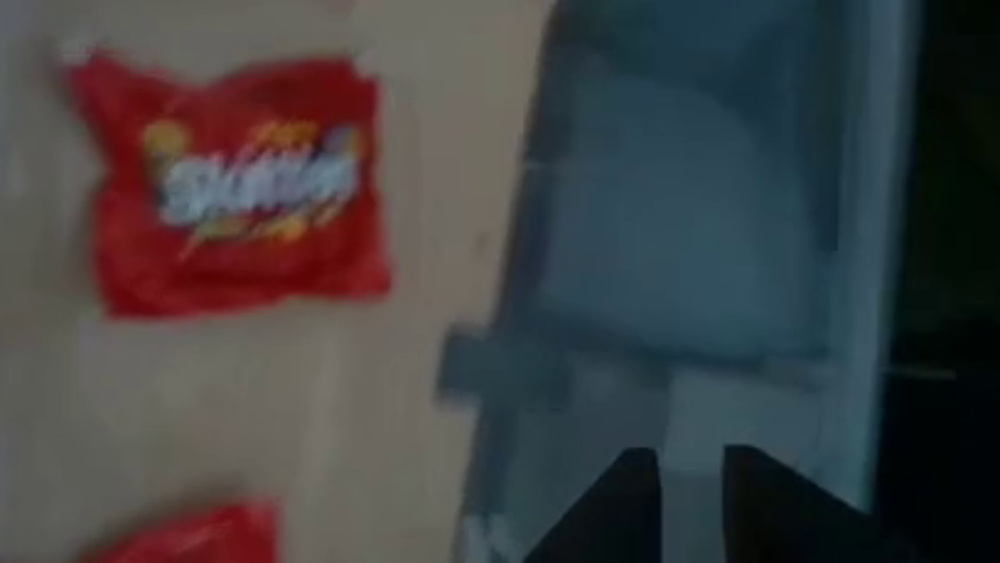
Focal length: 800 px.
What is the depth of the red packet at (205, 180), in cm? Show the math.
True span ≈ 7.2 cm
Edges: (103, 186), (378, 170)
Span in the image = √((378 - 103)² + (186 - 170)²) = 275 px
Distance from the camera = focal length · true span / span in the image = 800 · 7.2 / 275 = 20.9 cm
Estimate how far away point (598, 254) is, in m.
0.326
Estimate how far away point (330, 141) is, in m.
0.225
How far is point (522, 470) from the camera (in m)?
0.316
